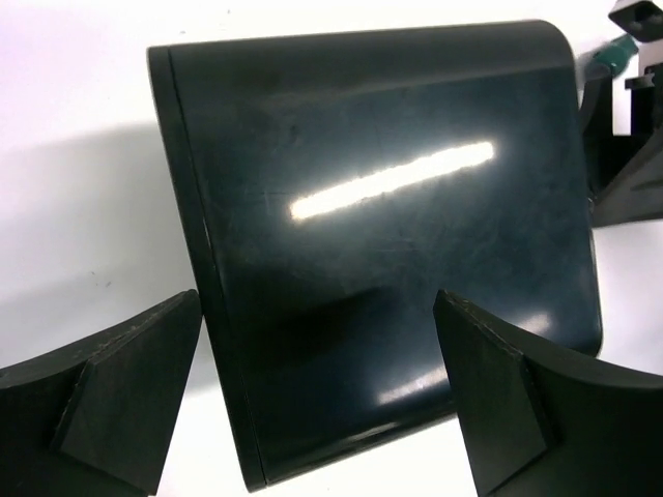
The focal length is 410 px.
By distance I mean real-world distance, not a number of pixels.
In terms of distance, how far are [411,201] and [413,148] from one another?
0.022 metres

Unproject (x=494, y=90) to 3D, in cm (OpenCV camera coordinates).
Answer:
(7.1, -7.0, 17.9)

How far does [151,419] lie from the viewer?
0.357 ft

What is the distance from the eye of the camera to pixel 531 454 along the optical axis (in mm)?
80

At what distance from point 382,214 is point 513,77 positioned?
88mm

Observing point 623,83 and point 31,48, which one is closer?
point 31,48

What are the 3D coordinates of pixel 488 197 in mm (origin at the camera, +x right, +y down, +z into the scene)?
(69, -23, 183)

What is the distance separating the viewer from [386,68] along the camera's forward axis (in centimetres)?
16.4

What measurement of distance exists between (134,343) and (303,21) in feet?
1.031

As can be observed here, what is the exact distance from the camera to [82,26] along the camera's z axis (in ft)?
0.944

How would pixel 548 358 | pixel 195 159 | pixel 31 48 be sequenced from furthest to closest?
pixel 31 48 → pixel 195 159 → pixel 548 358

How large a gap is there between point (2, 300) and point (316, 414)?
26.1cm

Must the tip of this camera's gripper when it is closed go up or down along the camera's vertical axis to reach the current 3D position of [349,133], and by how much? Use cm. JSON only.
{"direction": "up", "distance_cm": 6.5}

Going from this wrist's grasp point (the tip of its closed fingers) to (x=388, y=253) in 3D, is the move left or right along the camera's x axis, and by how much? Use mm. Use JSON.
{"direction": "right", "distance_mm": 29}

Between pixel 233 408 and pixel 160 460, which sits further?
pixel 233 408

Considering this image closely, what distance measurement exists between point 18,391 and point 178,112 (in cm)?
10.7

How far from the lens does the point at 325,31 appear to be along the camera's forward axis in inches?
13.31

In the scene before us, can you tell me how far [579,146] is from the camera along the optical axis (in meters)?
0.195

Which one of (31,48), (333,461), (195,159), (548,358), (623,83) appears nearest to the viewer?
(548,358)

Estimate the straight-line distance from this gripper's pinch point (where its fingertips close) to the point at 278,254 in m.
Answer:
0.024

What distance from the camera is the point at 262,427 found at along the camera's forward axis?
0.529 feet

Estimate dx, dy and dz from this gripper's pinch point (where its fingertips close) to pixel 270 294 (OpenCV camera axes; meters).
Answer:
(-0.018, -0.001, 0.008)

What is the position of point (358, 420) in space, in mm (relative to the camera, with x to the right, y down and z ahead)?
(10, 74, 174)

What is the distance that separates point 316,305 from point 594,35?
44.7 centimetres

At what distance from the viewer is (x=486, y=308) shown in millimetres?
187

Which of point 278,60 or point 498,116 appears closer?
point 278,60

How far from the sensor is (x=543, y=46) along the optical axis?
18.5 cm
